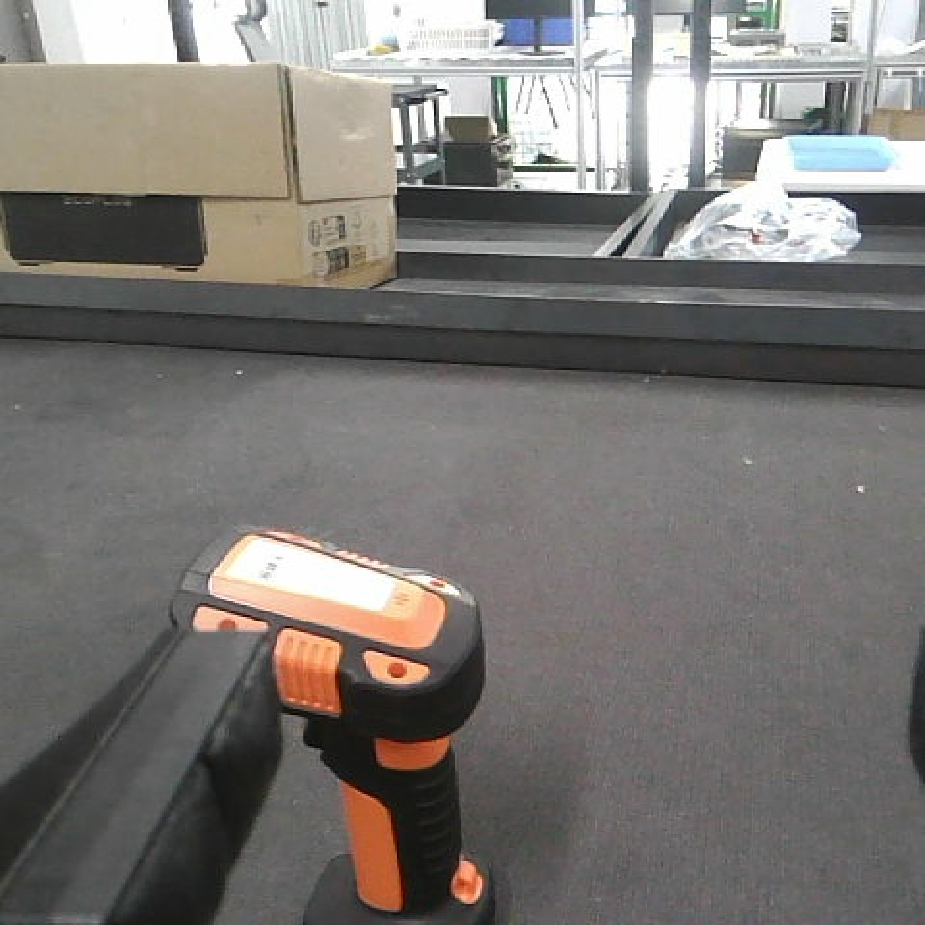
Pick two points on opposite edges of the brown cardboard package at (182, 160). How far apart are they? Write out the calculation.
Real span ~ 22.0 cm
Edges: (182, 64), (182, 278)
Span in the image = 278 - 64 = 214 px
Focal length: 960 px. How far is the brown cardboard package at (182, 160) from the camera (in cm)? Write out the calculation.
Distance = focal length * real span / span in the image = 960 * 22.0 / 214 = 98.7 cm
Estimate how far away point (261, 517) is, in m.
0.732
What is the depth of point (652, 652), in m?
0.576
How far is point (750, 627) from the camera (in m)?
0.594
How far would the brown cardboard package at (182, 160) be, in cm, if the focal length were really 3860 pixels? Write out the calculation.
Distance = focal length * real span / span in the image = 3860 * 22.0 / 214 = 396.8 cm
